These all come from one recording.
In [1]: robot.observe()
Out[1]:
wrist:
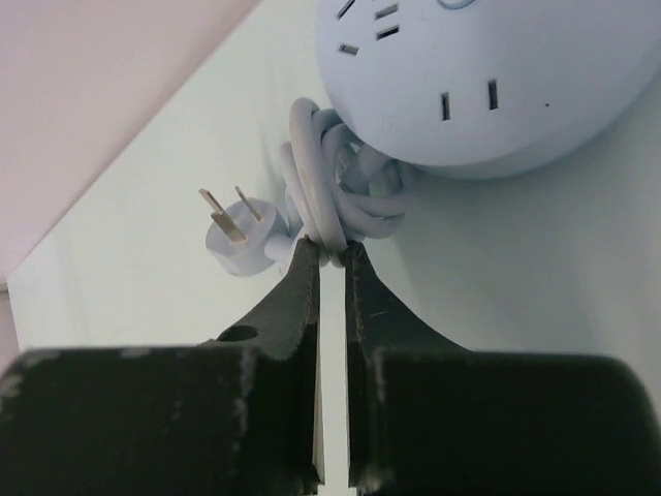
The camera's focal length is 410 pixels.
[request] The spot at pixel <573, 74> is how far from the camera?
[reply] Roughly 11.6 centimeters.
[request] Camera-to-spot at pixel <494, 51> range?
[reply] 12.8 centimeters, roughly.
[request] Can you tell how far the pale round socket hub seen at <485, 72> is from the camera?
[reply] 13.0 centimeters or so.
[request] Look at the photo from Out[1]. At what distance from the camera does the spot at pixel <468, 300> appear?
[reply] Close to 15.6 centimeters.
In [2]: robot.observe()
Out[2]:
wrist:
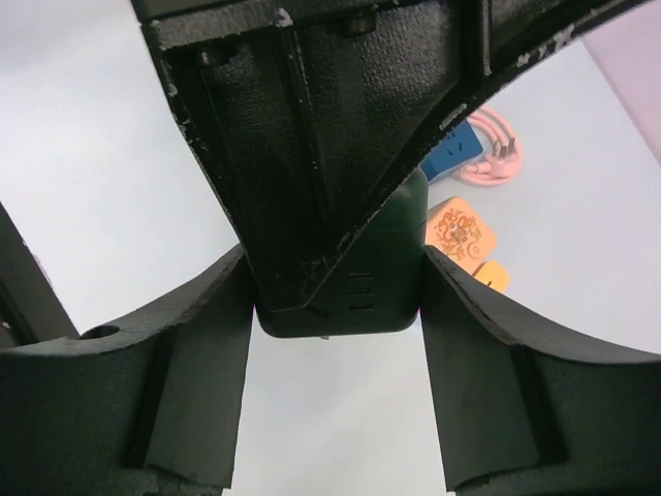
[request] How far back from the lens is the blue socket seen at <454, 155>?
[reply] The blue socket seen at <454, 155> sits about 34.9 centimeters away.
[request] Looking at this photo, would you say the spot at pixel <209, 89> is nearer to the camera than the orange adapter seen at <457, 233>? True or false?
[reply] True.
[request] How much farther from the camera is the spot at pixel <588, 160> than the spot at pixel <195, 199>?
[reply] by 15.2 centimeters
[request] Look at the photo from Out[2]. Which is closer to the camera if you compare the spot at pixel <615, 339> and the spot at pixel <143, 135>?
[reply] The spot at pixel <143, 135> is the nearer one.
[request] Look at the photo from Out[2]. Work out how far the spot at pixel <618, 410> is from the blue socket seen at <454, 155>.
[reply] Close to 32.8 centimeters.
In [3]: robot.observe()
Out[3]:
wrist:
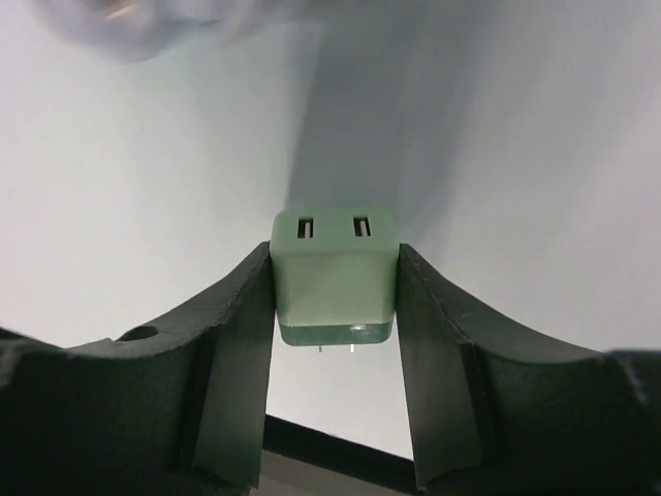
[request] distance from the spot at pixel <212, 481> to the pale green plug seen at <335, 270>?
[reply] Best guess: 6.7 centimeters.
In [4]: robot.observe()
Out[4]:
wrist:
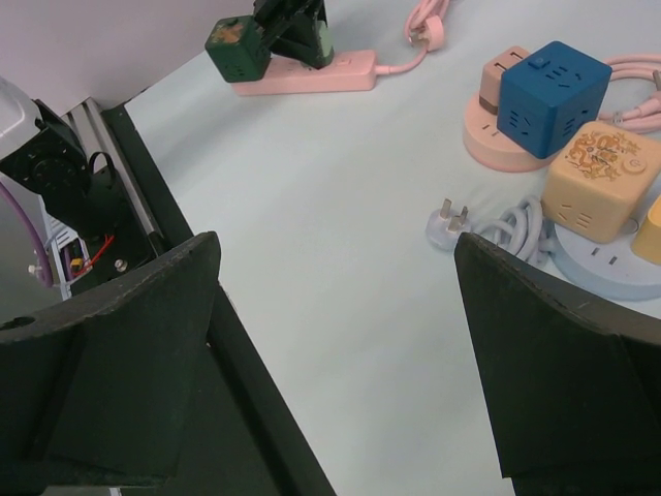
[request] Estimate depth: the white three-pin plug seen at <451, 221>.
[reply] 34.7 centimeters, roughly.
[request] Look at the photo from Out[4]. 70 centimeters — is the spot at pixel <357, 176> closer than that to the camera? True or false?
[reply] True.
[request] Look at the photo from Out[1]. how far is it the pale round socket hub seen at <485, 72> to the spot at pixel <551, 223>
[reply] ~5.5 centimeters
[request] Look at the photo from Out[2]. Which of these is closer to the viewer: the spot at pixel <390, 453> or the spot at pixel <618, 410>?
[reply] The spot at pixel <618, 410>, I think.
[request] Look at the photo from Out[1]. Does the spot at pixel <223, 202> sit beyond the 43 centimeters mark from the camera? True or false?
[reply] False.
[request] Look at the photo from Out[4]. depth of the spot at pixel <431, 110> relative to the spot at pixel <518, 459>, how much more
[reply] Roughly 34.8 centimeters.
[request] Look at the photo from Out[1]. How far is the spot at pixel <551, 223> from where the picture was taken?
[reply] Depth: 13.6 centimeters.
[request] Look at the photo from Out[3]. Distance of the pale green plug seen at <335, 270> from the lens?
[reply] Estimated at 12.5 centimeters.
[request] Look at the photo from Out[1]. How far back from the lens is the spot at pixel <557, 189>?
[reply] The camera is 13.4 centimeters from the spot at pixel <557, 189>.
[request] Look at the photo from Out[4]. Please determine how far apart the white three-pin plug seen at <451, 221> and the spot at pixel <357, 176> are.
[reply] About 12.9 centimeters.
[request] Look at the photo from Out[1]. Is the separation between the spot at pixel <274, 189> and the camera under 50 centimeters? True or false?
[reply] True.
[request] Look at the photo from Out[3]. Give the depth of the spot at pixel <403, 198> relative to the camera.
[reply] Roughly 14.6 centimeters from the viewpoint.
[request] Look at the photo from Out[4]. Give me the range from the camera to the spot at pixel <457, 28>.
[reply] It's about 50.7 centimeters away.
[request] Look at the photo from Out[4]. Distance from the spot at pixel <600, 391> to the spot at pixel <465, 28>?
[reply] About 54.1 centimeters.
